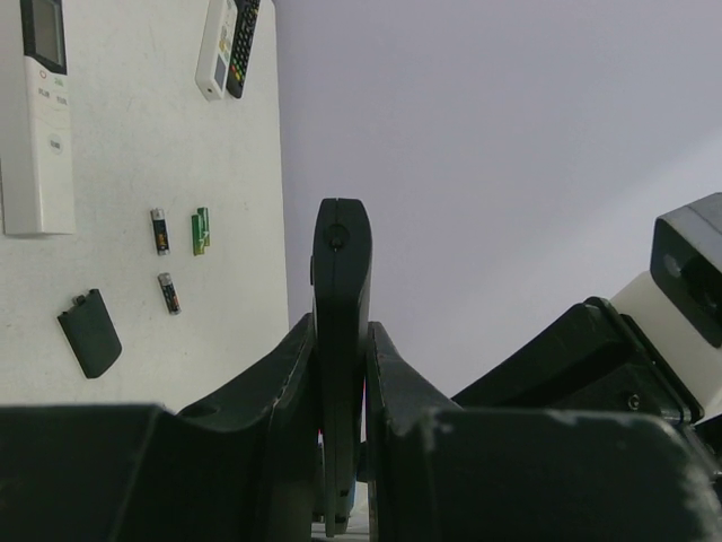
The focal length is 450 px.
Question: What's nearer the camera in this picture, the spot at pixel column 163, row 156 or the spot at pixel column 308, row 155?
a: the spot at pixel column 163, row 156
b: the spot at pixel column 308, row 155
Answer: a

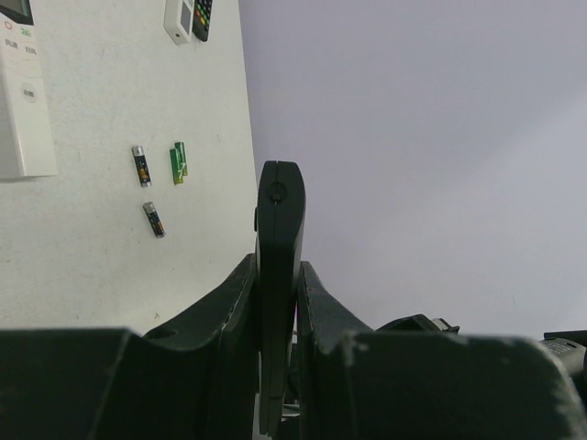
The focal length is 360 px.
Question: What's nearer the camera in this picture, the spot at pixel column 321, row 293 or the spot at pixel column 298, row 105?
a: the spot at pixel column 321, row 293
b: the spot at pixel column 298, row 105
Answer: a

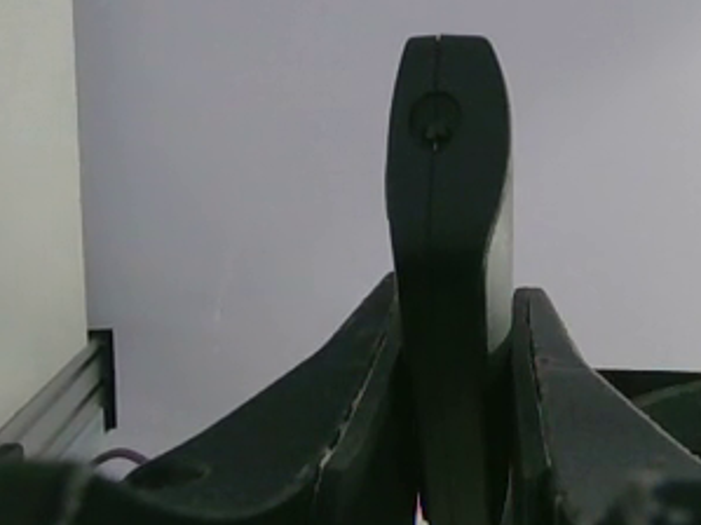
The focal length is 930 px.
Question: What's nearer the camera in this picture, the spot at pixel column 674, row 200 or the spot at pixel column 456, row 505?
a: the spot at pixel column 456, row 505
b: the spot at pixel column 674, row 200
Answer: a

